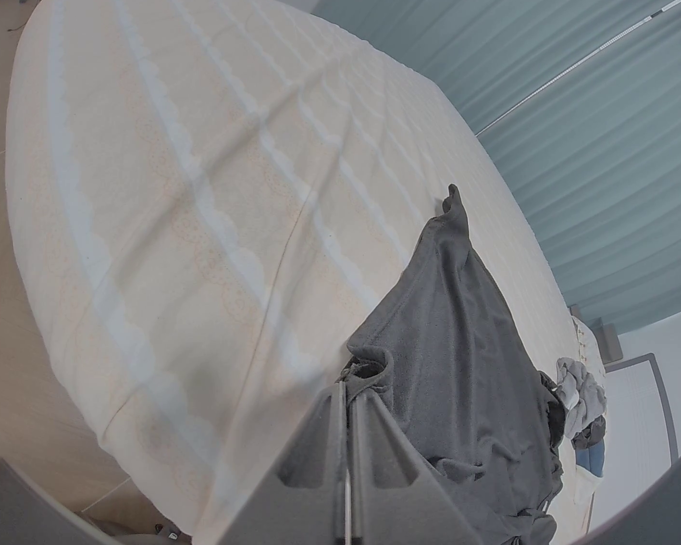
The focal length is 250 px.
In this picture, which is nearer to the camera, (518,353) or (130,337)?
(130,337)

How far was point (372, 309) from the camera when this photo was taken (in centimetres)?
18.9

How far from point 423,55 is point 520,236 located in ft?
4.41

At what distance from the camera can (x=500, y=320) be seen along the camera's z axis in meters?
0.30

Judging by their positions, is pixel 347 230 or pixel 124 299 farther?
pixel 347 230

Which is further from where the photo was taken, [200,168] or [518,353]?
[518,353]

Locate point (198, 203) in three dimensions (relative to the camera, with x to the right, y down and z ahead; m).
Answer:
(-0.086, -0.041, 0.135)

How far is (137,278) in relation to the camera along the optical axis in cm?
10.4

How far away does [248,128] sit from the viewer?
175mm

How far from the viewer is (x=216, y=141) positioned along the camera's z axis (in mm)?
154

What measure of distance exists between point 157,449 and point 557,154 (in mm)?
1777

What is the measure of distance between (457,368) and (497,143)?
155.4 cm

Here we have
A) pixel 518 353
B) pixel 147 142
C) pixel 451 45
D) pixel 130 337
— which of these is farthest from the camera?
pixel 451 45

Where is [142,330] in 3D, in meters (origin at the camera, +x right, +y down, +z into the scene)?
(-0.095, 0.028, 0.099)

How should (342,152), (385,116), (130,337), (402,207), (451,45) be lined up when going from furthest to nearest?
(451,45) → (385,116) → (402,207) → (342,152) → (130,337)

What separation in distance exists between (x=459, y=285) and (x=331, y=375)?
0.600 feet

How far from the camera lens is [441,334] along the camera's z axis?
0.22 metres

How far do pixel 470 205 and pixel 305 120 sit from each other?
14.51 inches

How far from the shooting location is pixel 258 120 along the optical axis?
7.21 inches

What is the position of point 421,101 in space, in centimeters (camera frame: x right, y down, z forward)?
(22.6, -48.0, 59.0)

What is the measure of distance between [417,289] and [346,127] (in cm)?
19.9

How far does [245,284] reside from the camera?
0.14 metres

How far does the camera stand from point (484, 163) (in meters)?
0.82
